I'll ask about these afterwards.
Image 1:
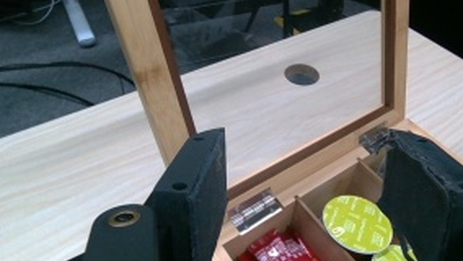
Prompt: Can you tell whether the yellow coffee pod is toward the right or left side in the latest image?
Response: right

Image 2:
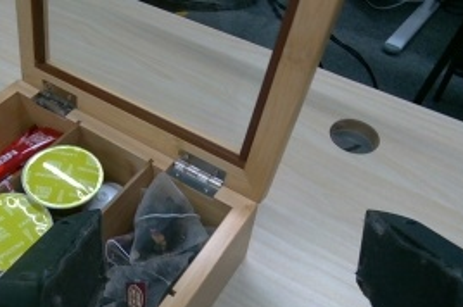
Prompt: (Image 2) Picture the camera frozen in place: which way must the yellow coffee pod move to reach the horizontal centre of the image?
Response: right

